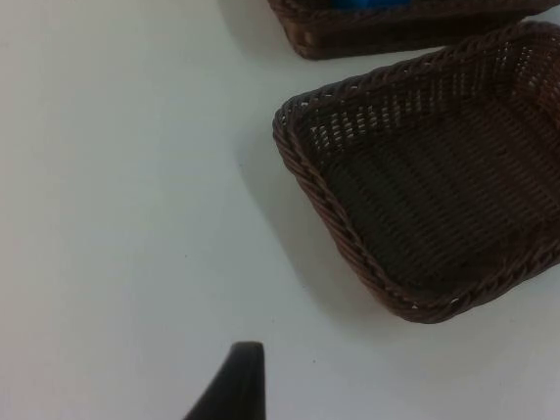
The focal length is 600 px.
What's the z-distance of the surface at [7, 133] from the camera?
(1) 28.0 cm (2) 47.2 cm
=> (2)
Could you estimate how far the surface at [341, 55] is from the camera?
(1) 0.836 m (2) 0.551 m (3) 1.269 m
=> (2)
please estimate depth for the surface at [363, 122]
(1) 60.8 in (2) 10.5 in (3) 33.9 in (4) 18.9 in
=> (4)
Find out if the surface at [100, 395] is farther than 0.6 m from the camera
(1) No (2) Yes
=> (1)
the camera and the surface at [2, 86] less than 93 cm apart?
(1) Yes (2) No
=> (1)
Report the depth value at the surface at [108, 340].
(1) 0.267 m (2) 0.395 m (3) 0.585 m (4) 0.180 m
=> (2)
